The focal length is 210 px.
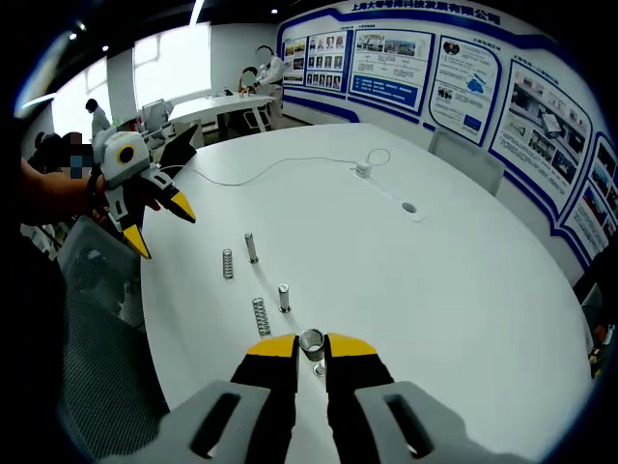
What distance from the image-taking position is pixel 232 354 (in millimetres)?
216

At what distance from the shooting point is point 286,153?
63.6 centimetres

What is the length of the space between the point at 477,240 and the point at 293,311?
0.488 m

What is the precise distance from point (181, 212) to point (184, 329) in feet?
0.533

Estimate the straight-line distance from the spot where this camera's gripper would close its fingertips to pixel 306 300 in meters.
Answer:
0.159

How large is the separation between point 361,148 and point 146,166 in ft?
2.351

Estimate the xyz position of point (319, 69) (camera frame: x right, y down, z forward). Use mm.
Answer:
(107, -2791, 2486)

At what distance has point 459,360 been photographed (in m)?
0.209

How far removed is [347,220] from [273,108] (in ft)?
8.125

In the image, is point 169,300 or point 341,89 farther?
point 341,89

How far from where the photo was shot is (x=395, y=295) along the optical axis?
0.293 metres

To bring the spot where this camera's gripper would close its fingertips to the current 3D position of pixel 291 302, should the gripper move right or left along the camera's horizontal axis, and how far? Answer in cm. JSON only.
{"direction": "left", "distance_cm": 3.4}

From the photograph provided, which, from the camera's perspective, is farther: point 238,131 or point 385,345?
point 238,131

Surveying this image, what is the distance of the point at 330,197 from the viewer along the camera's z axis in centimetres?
46.2

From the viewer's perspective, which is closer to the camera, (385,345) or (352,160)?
(385,345)

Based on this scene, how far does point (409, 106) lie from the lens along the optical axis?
5.654ft

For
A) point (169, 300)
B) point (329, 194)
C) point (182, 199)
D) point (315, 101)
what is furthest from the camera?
point (315, 101)

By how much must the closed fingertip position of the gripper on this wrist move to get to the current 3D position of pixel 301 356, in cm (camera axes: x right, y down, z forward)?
(-1.8, 8.4, 9.9)

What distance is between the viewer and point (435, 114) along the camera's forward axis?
152.4 cm

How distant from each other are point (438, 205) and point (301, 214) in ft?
1.278

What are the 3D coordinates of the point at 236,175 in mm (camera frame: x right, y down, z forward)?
(-211, -176, 516)

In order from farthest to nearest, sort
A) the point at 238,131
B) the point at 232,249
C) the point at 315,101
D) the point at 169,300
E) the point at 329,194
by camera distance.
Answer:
1. the point at 315,101
2. the point at 238,131
3. the point at 329,194
4. the point at 232,249
5. the point at 169,300

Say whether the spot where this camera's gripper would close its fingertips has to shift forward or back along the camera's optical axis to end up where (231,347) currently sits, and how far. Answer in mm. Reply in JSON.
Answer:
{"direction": "forward", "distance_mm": 96}

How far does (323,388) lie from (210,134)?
4.031 meters

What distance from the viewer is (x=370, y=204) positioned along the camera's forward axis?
1.498ft

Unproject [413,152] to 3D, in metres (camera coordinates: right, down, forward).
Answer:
(0.467, -0.401, 0.798)

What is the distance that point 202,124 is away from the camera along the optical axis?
3.577m
